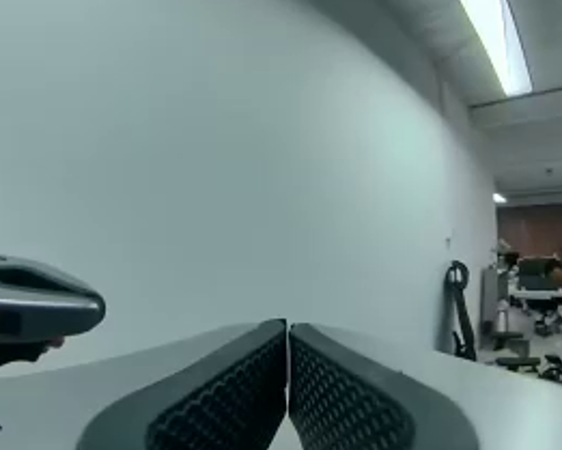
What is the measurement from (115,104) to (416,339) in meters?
1.785

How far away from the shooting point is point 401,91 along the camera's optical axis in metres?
1.634

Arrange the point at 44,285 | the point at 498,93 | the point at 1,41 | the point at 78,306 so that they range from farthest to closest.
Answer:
the point at 498,93 > the point at 1,41 > the point at 44,285 > the point at 78,306

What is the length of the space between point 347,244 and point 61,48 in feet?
3.567

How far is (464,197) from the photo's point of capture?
2.441 metres

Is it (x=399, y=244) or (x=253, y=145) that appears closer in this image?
(x=253, y=145)

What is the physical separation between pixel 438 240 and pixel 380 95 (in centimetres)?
102.7

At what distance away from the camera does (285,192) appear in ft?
3.273

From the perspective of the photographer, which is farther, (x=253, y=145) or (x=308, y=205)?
(x=308, y=205)

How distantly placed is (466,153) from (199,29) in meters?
2.634

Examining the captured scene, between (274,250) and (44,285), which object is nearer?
(44,285)

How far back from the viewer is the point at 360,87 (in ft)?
4.327

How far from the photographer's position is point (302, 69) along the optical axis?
1047 millimetres

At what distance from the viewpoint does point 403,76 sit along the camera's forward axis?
5.473 ft

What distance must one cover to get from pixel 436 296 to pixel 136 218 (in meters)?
1.826

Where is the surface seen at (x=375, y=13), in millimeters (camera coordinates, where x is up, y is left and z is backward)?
(1119, -514, -1461)

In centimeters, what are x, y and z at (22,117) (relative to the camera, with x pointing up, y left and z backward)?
(18.5, 49.9, -50.5)

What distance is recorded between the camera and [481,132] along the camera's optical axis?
3.178m

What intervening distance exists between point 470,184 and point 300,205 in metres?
2.301

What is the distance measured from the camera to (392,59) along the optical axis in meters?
1.576

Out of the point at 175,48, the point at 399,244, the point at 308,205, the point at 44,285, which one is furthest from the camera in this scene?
the point at 399,244

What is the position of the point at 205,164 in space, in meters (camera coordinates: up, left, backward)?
(0.148, 0.191, -0.797)

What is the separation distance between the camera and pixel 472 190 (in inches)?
105.62
